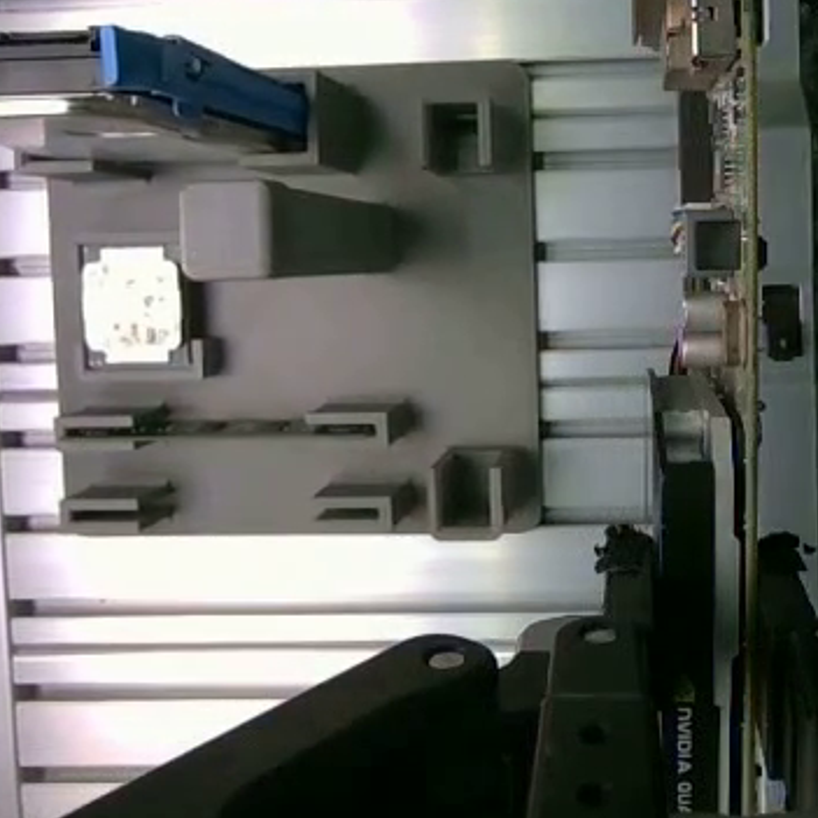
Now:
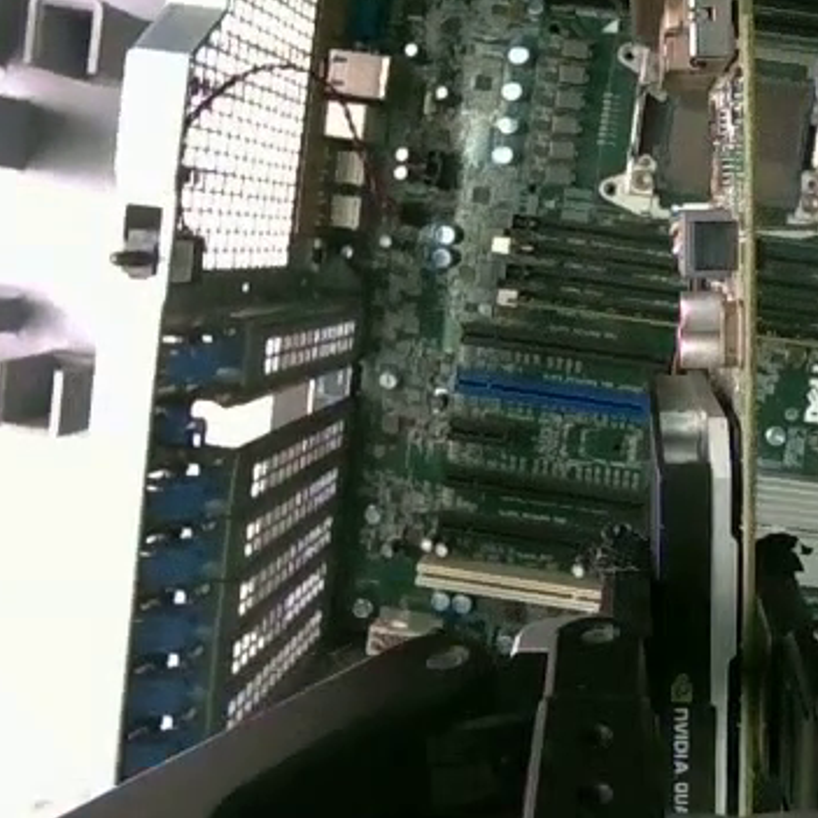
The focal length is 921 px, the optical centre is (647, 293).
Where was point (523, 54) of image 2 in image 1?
out of view
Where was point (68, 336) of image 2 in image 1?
[460, 431]
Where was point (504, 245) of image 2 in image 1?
out of view
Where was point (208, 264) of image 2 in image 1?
hidden
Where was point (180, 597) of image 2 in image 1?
hidden
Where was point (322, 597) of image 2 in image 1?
hidden
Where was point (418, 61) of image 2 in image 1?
hidden
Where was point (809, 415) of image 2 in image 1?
out of view
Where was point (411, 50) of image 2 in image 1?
hidden
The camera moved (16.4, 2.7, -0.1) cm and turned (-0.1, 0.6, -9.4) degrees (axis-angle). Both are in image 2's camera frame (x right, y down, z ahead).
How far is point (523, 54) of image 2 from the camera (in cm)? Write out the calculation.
Match in image 1: out of view, so can't triangulate
Depth by eye: about 37.5 cm
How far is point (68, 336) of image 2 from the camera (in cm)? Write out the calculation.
Match in image 1: (460, 431)
Lens distortion: small
Corrected for the turn = (460, 431) rotated by (0.1, -0.6, 9.4) degrees = (430, 396)
Disparity in x = 430 - 68 = 362 px
Pixels from centre = 430 - 647 = -217 px
Depth = (focal length * move right - pixels from centre * move ahead) / disparity = (921 * 16.4 - (-217) * (-0.1)) / 362 = (15104.4 - 21.7) / 362 = 15082.7 / 362 = 41.7 cm
